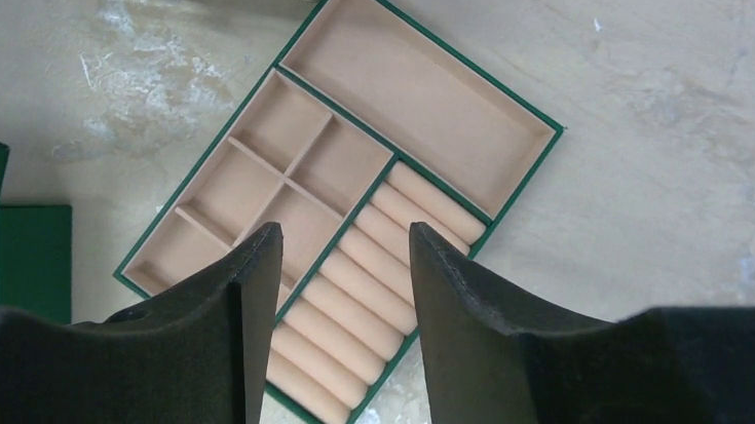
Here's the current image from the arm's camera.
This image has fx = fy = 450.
Q: Is the gripper currently left of the green box at column 367, row 87? Yes or no?
A: Yes
Q: Would a 30 cm advance along the gripper axis leave the fingertips short of the level of the green box at column 367, row 87? Yes or no?
A: No
